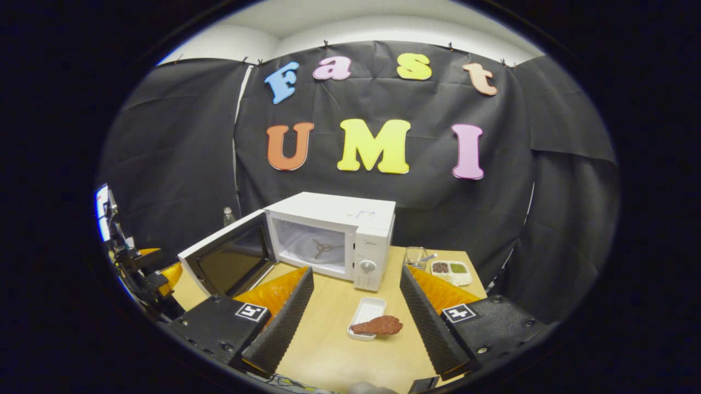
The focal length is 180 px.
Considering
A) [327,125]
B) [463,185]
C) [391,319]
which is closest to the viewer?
[391,319]

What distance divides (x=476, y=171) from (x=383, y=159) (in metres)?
0.482

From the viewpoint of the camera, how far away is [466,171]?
69.8 cm

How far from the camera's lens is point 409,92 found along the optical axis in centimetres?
70.1

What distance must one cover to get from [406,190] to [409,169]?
0.121 meters

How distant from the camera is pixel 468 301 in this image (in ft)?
0.237

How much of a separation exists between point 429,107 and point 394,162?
15.42 inches

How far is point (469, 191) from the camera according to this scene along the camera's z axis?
0.719 m

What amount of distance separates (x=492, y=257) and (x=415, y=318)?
106.1cm

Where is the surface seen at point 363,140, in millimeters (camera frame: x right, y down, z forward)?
(52, -355, 851)

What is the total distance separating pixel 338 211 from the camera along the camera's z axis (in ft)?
1.878

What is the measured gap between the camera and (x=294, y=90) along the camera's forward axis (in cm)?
82.3

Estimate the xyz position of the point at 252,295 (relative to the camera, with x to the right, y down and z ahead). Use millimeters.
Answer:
(-66, 70, 83)

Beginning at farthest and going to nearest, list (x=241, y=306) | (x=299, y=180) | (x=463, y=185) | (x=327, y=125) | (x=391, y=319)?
(x=299, y=180), (x=327, y=125), (x=463, y=185), (x=391, y=319), (x=241, y=306)

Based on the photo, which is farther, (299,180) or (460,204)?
(299,180)

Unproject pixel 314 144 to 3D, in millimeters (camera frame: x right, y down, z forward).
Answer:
(-219, -360, 910)

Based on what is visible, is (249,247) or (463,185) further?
(463,185)

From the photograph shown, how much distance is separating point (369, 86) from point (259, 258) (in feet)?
3.438

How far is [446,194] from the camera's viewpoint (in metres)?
0.763

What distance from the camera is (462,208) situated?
75.1 cm

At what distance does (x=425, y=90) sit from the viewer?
668mm

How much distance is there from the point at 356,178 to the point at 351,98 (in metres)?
0.512

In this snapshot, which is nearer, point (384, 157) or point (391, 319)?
point (391, 319)
